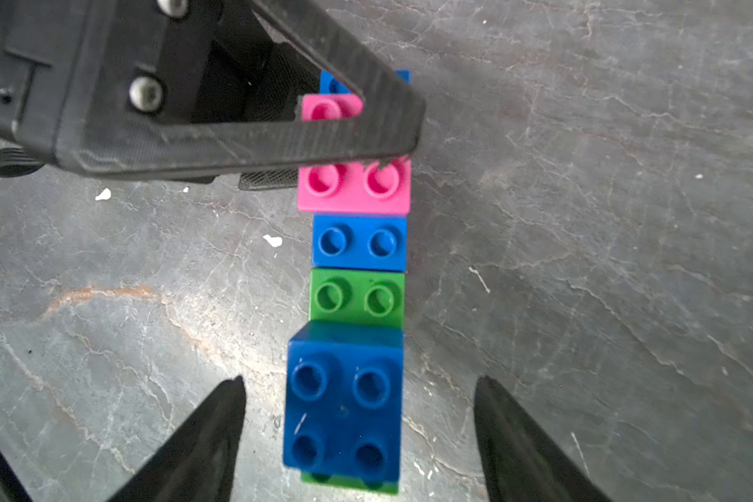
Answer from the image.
Operator: What's the move from fingertips to the blue toy block seen at (356, 241), per gripper axis?
[A] 0.2 cm left; 3.2 cm up; 2.5 cm forward [B] 0.2 cm left; 3.2 cm down; 2.5 cm forward
Robot: A
Operator: My fingers vs the square blue brick seen at (344, 404): how far apart, left to right?
Robot: 0.5 cm left.
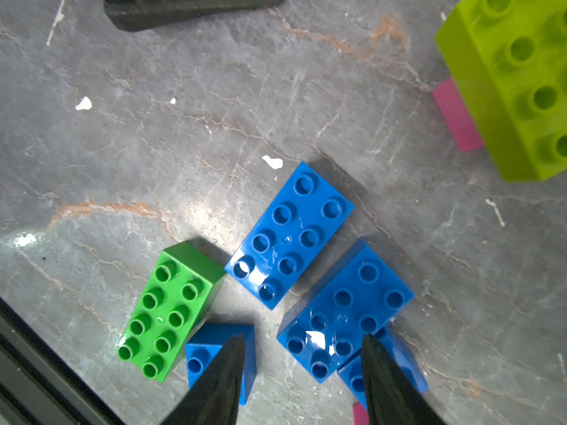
Operator: My fingers vs the green brick seen at (171, 313): how far apart, left to right?
[A] 6.9 cm right [B] 6.9 cm left
Robot: B
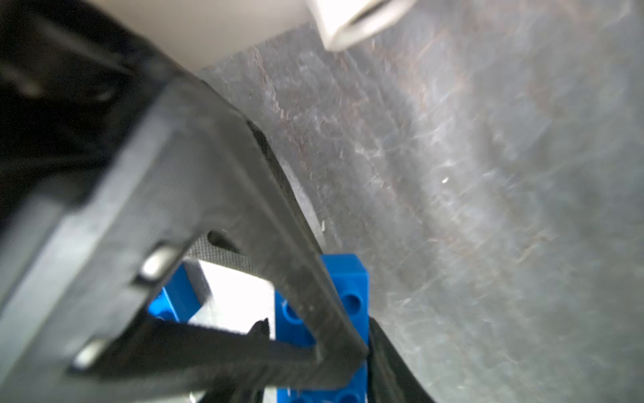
Operator: My fingers vs the blue brick seen at (352, 278): how far apart, left to right?
Robot: 1.2 cm right.
